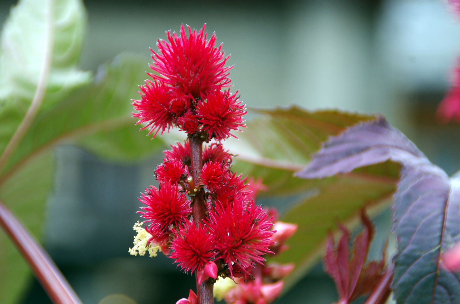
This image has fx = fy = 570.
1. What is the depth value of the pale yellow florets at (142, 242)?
Maybe 16 cm.
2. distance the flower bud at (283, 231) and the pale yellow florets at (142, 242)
My estimate is 6 cm.
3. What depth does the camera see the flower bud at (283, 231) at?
Estimated at 20 cm.
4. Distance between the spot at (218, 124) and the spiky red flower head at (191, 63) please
About 2 cm apart.
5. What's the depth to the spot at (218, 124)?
15 cm.
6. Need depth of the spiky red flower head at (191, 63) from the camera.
It's roughly 15 cm from the lens.
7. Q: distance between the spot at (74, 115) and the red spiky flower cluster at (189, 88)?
About 14 cm.
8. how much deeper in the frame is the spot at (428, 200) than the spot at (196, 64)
Around 3 cm deeper.
